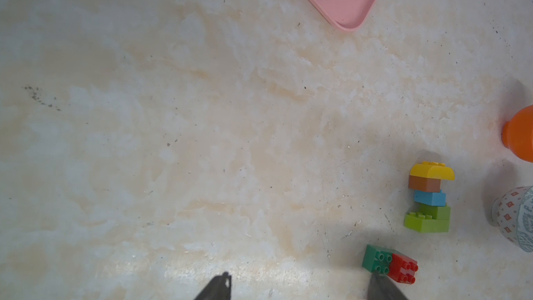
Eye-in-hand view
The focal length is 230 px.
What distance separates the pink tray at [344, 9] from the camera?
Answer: about 0.294 m
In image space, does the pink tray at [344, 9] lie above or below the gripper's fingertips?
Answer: above
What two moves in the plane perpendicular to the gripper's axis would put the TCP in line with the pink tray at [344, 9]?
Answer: right: 0.065 m, up: 0.108 m
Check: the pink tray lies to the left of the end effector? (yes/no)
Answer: no
